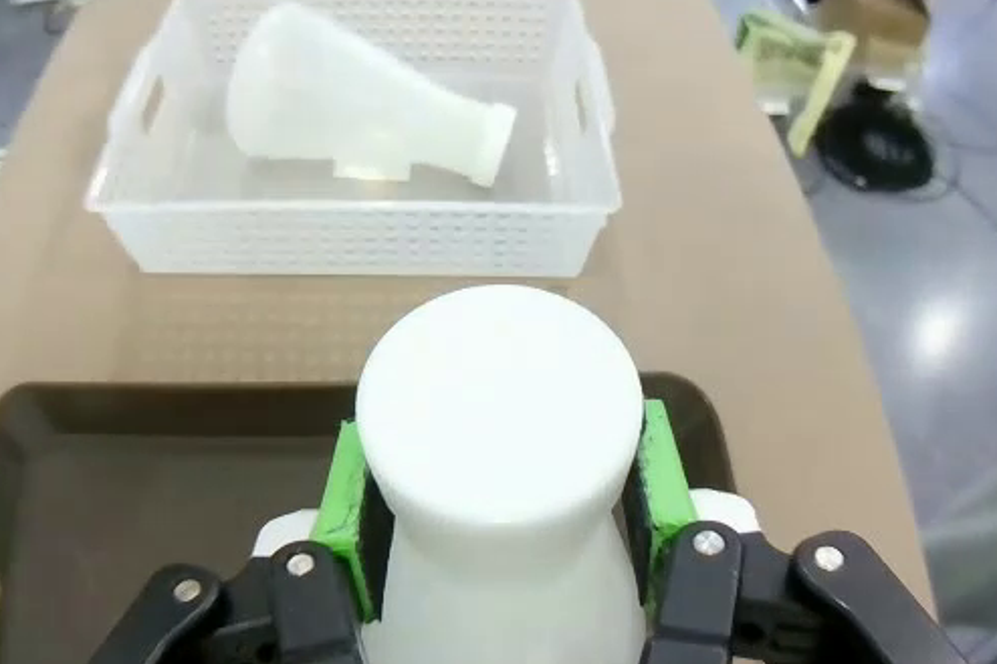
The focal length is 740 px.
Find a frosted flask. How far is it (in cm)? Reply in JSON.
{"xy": [317, 91], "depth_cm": 40.9}
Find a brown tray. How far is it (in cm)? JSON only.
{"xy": [105, 485], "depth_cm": 33.4}
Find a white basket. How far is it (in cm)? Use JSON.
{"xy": [178, 172], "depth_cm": 45.4}
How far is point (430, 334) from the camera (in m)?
0.132
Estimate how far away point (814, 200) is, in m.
1.692
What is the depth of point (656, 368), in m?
0.404
